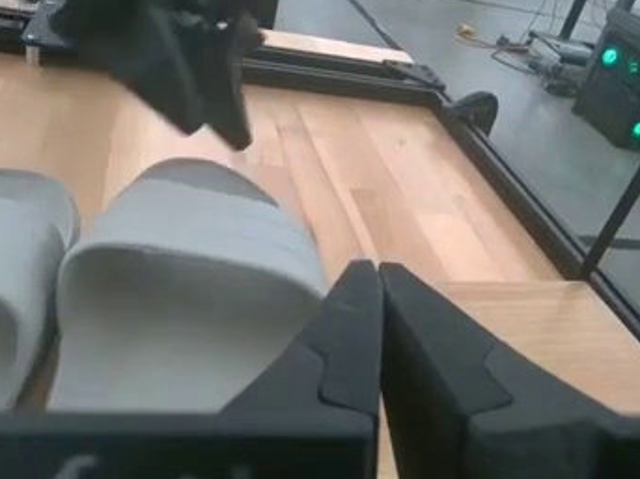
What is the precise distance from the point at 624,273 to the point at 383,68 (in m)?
1.67

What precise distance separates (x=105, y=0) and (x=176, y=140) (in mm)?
216

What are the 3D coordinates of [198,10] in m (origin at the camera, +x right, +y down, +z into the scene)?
(-0.060, -0.113, 0.290)

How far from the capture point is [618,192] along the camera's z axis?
252.7cm

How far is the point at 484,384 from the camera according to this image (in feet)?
0.22

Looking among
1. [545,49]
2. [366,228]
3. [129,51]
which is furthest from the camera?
[545,49]

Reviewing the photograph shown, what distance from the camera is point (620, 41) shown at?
9.759 ft

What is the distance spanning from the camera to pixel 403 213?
471mm

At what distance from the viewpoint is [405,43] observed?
132.42 inches

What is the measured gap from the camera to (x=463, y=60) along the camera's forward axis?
11.263 ft

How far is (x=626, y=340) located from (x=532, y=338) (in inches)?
2.32

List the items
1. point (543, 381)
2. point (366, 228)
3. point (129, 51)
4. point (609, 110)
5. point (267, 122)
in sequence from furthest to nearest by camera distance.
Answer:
point (609, 110) → point (267, 122) → point (366, 228) → point (129, 51) → point (543, 381)

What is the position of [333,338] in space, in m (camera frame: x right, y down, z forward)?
(0.002, 0.012, 0.077)

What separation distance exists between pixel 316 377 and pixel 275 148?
1.482 feet

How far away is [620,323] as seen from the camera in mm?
345

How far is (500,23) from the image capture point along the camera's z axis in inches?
148.73

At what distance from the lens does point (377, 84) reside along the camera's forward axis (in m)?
0.65

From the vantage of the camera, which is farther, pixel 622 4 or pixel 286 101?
pixel 622 4

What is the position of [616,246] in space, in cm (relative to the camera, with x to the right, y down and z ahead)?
(105.5, 2.3, 215.6)

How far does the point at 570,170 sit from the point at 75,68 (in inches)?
95.47

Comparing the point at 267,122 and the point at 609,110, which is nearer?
the point at 267,122

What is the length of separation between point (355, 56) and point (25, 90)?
0.38 m

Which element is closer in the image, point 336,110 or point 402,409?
point 402,409
